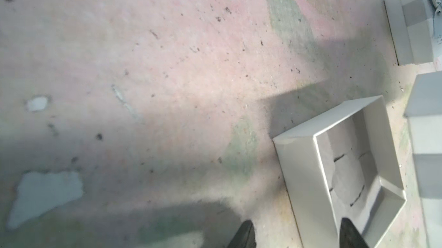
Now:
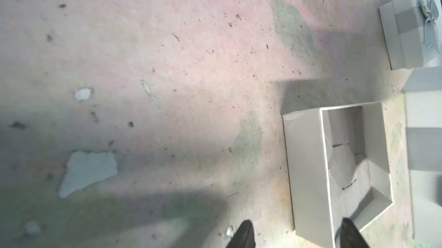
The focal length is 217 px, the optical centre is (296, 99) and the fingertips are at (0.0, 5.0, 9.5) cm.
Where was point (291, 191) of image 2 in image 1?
[291, 202]
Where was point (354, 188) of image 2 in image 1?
[362, 198]
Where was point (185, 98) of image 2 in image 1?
[165, 104]
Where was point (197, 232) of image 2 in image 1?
out of view
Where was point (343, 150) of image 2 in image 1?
[346, 161]
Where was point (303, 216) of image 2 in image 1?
[305, 232]
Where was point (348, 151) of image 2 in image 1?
[352, 159]
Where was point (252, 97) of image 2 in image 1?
[245, 100]
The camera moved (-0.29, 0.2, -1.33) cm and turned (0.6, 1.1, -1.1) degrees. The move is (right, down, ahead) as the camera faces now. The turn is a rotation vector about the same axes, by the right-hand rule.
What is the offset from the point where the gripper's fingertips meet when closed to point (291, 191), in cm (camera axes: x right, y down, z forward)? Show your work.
Match in image 1: (291, 202)
Lens distortion: small
Without the rotation = (291, 202) rotated by (-0.6, -1.1, 1.1) degrees = (285, 205)
Parallax in y = 205 - 191 = 14 px
Pixels from centre = 205 - 99 = 106 px
Depth = (focal length * move down - pixels from centre * move ahead) / parallax = (217 * 0.2 - 106 * (-1.33)) / 14 = (43.4 - (-140.98)) / 14 = 184.38 / 14 = 13.2 cm
Right of the camera ~ -0.3 cm
Down from the camera ~ 5.2 cm
Offset = (right, down, depth) - fingertips = (-0.3, 5.2, 13.2) - (0.0, 5.0, 9.5) = (-0.3, 0.2, 3.7) cm
Between the fingers? no
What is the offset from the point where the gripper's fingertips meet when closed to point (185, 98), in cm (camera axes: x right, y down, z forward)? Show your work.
Match in image 1: (165, 104)
Lens distortion: small
Without the rotation = (165, 104) rotated by (-0.6, -1.1, 1.1) degrees = (159, 104)
Parallax in x = 159 - 185 = -26 px
Pixels from centre = 159 - 296 = -137 px
Depth = (focal length * move right - pixels from centre * move ahead) / parallax = (217 * (-0.29) - (-137) * (-1.33)) / (-26) = (-62.93 - 182.21) / (-26) = -245.14 / (-26) = 9.4 cm
Right of the camera = (x - centre x) * depth / focal length = (185 - 296) * 9.4 / 217 = -4.8 cm
Down from the camera = (y - centre y) * depth / focal length = (98 - 99) * 9.4 / 217 = 0.0 cm
Offset = (right, down, depth) - fingertips = (-4.8, 0.0, 9.4) - (0.0, 5.0, 9.5) = (-4.8, -5.0, -0.1) cm
Between the fingers? no
